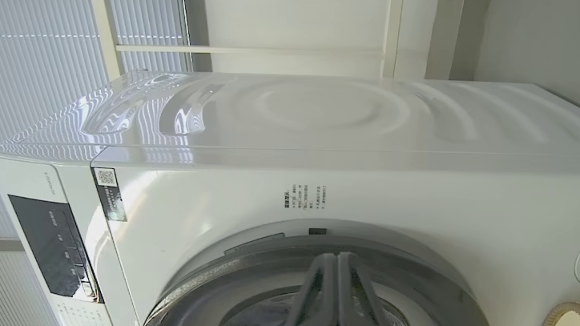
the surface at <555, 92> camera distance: 26.5 inches
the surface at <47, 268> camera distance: 19.1 inches
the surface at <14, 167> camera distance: 16.6 inches
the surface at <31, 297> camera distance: 69.1 inches
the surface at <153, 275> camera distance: 18.8 inches
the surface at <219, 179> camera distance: 16.5 inches
